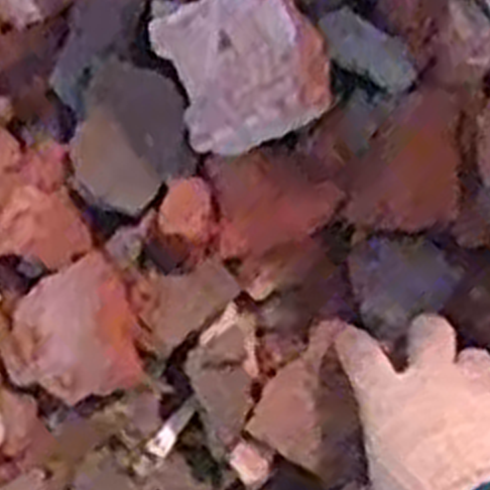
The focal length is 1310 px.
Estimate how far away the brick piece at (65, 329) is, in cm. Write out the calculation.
Edge pixels: (76, 261), (76, 405)
Physical span: about 8.8 cm
Span in the image = 405 - 261 = 144 px
Distance from the camera = focal length * physical span / span in the image = 1310 * 8.8 / 144 = 80.1 cm
